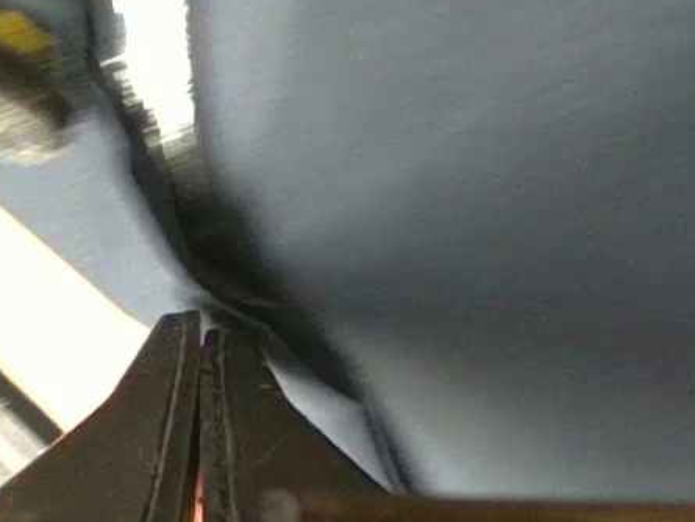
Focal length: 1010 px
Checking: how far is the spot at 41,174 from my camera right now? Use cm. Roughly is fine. Looks like 17 cm.
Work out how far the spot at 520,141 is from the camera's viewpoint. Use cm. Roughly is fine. Roughly 9 cm.
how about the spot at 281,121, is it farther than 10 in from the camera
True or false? false
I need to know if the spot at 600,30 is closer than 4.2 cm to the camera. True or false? false
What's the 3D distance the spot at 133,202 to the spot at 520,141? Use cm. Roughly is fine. Around 7 cm, point to point.
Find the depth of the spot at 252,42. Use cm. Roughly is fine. 11 cm from the camera.
